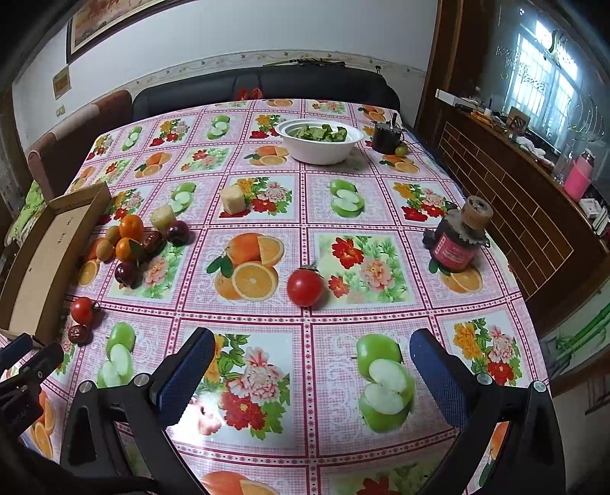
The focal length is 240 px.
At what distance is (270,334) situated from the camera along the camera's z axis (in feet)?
0.638

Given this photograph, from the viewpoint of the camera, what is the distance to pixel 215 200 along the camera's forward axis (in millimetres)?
307

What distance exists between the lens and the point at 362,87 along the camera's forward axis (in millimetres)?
1164

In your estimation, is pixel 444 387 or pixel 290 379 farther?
pixel 290 379

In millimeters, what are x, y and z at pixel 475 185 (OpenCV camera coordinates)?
(737, -347, 824)

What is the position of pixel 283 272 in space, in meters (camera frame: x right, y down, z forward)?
(-0.027, 0.010, 0.237)

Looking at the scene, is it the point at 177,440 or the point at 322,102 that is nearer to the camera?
the point at 177,440

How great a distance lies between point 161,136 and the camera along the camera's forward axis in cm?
41.0

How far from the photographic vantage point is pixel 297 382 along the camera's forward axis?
6.61 inches

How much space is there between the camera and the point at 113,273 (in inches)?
8.52

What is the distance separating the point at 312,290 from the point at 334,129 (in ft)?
1.156

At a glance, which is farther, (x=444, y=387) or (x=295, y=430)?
(x=295, y=430)

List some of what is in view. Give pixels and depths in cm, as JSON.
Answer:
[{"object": "dark jar", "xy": [457, 243], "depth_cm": 21.8}]

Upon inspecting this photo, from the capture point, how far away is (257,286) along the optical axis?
0.225m

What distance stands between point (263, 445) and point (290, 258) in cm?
18.2

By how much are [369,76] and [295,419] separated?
169.5 cm

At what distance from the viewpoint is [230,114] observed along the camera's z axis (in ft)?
1.467

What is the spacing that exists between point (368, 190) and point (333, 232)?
0.362 ft
